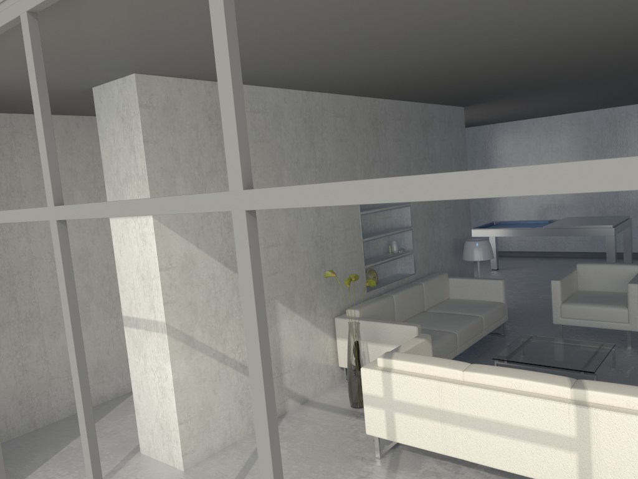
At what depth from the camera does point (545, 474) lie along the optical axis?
110 inches

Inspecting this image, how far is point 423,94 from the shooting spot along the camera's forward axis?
5.36 m

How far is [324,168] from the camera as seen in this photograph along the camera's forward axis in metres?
4.69

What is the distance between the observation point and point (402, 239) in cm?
592

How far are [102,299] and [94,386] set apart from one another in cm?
76

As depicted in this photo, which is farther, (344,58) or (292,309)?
(292,309)

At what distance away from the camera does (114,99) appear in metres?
3.45

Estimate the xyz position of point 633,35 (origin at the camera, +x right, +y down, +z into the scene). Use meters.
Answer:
(2.00, -1.29, 3.50)

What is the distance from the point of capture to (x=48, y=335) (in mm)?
4511

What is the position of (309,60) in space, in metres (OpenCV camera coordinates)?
(-0.05, -1.09, 3.36)

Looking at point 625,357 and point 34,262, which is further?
point 625,357

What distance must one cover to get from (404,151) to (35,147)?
3412mm

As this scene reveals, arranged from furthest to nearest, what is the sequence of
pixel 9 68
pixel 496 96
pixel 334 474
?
pixel 496 96, pixel 334 474, pixel 9 68

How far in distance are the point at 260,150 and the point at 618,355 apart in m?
3.59

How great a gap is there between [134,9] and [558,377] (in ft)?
8.61

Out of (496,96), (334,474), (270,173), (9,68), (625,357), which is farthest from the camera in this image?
(496,96)

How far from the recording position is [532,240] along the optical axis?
1011 cm

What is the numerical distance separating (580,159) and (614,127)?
711 mm

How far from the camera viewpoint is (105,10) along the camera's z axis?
2147 mm

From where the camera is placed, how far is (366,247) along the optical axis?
18.2 ft

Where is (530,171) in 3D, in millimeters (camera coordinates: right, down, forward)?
(345, -111, 902)

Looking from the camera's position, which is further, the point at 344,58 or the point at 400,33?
the point at 344,58

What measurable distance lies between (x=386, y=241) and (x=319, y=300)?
1494 mm
